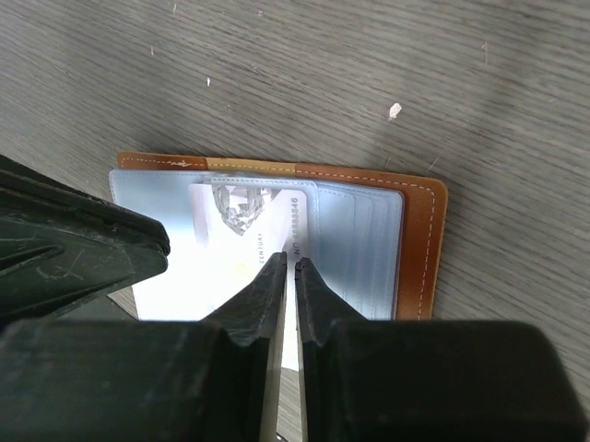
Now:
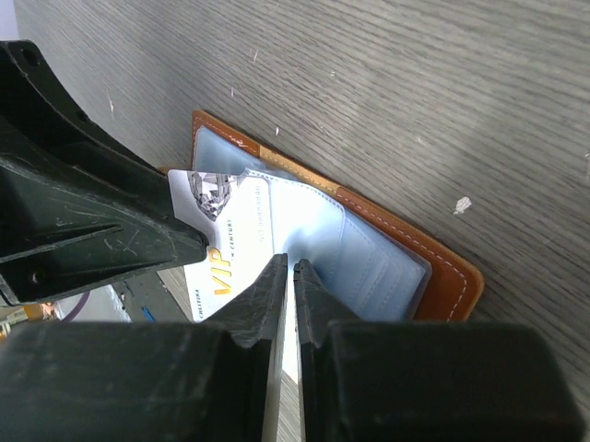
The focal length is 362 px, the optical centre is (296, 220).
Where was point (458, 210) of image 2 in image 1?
[391, 116]
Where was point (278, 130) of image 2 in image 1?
[210, 80]
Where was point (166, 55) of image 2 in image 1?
[62, 23]
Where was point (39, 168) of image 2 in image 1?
out of view
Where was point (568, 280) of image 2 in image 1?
[484, 152]
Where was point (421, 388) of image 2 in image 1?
on the gripper
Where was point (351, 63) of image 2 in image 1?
[277, 0]
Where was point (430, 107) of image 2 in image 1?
[355, 29]
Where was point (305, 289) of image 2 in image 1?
on the gripper
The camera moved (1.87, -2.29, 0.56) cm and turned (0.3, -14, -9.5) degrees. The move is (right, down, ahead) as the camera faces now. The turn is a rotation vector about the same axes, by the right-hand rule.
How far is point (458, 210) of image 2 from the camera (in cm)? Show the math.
In image 1: (391, 116)
Lens distortion: small
Corrected for the turn = (391, 116) rotated by (-0.3, 14, 9.5) degrees = (512, 134)
Disparity in y = 134 - 210 = -76 px
Pixels from centre = 134 - 220 = -86 px
Depth = (focal length * move down - pixels from centre * move ahead) / disparity = (362 * (-2.29) - (-86) * 0.56) / (-76) = (-828.98 - (-48.16)) / (-76) = -780.82 / (-76) = 10.3 cm
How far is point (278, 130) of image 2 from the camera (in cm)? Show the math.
In image 1: (210, 80)
Lens distortion: small
Corrected for the turn = (210, 80) rotated by (-0.3, 14, 9.5) degrees = (323, 80)
Disparity in y = 80 - 130 = -50 px
Pixels from centre = 80 - 220 = -140 px
Depth = (focal length * move down - pixels from centre * move ahead) / disparity = (362 * (-2.29) - (-140) * 0.56) / (-50) = (-828.98 - (-78.4)) / (-50) = -750.58 / (-50) = 15.0 cm
